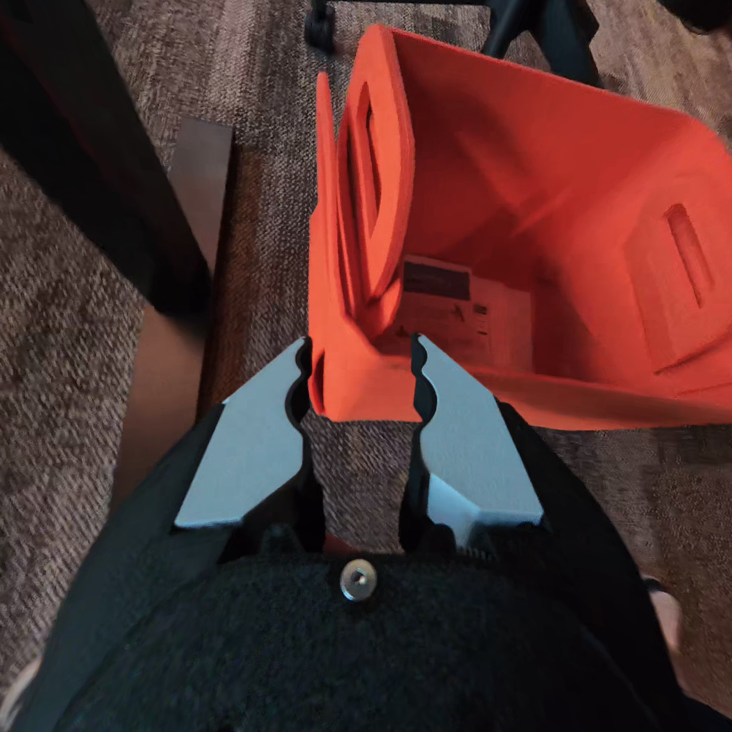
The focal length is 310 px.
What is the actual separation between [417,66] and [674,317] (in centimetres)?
36.6

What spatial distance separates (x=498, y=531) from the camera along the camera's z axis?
61 millimetres

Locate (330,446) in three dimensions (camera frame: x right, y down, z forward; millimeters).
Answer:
(-49, 110, 420)

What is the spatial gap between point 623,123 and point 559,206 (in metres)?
0.102

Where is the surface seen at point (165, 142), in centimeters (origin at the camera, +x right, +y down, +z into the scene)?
(-31.3, -34.8, 47.9)

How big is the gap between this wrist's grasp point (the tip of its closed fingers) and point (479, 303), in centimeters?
43.4

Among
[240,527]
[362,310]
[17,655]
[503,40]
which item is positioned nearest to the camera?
[240,527]

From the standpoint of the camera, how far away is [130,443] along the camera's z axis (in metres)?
0.350

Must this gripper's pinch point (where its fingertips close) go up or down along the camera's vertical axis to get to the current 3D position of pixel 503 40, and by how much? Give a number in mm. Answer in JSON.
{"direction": "up", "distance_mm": 499}

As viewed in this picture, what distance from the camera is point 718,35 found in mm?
1060

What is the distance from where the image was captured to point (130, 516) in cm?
6.2

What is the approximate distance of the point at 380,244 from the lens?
7.49 inches

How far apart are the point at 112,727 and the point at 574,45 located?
0.839 meters

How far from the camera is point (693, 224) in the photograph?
0.314 m

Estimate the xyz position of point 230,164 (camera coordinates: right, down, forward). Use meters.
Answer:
(-0.217, -0.321, 0.491)

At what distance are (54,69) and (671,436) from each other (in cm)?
86.6

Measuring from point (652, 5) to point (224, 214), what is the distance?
5.166 ft

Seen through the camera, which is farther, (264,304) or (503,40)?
(503,40)

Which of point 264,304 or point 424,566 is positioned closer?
point 424,566

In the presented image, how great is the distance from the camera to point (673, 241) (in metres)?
0.336

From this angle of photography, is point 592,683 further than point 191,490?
No

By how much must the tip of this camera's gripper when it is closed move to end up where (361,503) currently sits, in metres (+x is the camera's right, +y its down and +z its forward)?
(-0.005, 0.198, 0.258)

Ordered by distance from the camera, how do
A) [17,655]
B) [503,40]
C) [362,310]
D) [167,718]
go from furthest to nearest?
1. [503,40]
2. [17,655]
3. [362,310]
4. [167,718]

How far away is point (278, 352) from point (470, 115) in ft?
1.152

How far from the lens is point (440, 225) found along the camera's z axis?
0.451 metres

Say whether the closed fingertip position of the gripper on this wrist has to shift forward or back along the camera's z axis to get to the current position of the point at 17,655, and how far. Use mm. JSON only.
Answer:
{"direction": "forward", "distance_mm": 150}

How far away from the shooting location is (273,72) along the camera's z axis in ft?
1.849
